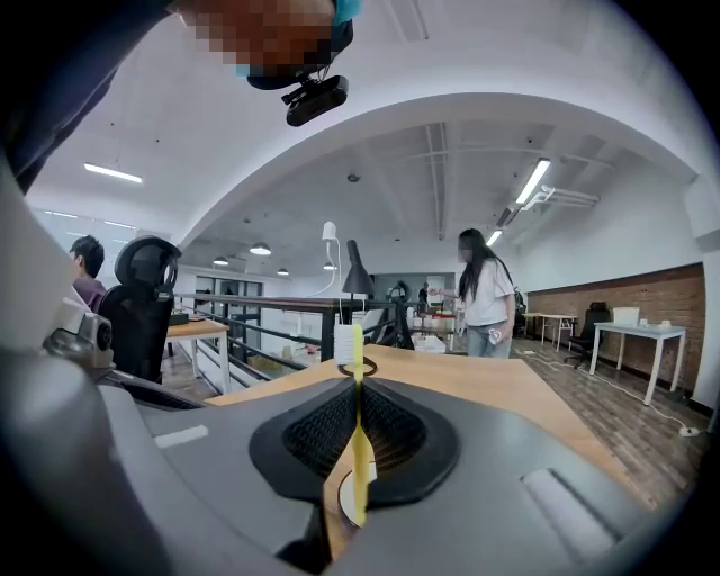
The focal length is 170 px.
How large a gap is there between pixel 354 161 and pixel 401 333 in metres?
2.73

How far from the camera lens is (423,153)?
2133mm

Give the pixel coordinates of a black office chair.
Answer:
(140, 300)

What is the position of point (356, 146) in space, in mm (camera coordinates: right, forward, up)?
(-55, 2098, 2130)

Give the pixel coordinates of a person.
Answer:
[486,296]

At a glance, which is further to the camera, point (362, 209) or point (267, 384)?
point (362, 209)

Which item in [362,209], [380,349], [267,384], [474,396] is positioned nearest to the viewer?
[474,396]

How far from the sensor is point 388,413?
0.07 metres

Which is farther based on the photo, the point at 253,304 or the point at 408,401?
the point at 253,304

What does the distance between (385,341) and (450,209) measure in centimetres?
356.3

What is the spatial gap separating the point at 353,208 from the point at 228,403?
4.03 m

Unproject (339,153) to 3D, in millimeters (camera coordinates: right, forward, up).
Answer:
(-319, 2218, 2112)

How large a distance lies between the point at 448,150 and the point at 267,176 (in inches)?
96.02

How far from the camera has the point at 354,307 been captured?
1.04m

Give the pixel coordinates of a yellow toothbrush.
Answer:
[356,444]

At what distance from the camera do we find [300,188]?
2945 millimetres

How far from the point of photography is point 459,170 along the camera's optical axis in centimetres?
236.3

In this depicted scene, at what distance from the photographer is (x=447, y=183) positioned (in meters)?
2.67

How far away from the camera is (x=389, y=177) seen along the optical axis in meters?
2.75

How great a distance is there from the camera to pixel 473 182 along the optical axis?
258.6cm
